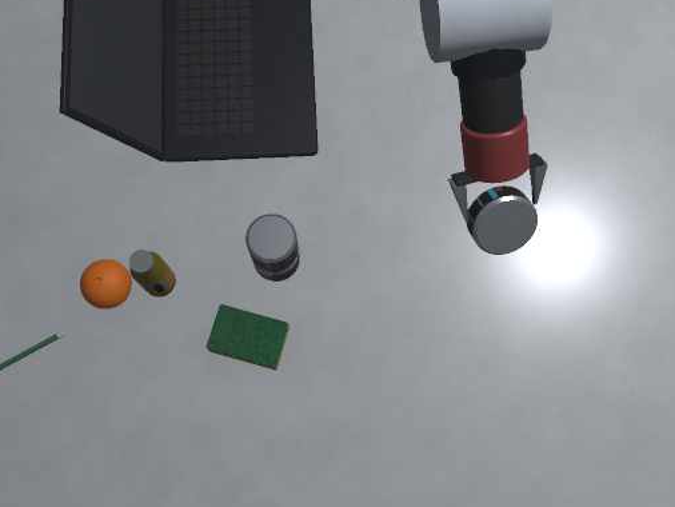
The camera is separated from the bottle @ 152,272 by 43.1 in.
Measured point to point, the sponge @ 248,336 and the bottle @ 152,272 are 6.2 in apart.
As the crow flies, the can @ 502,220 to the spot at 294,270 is 12.2 in.
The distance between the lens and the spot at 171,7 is 50.7 in.
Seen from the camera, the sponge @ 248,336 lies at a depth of 45.1 in.
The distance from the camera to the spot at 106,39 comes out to 45.0 in.
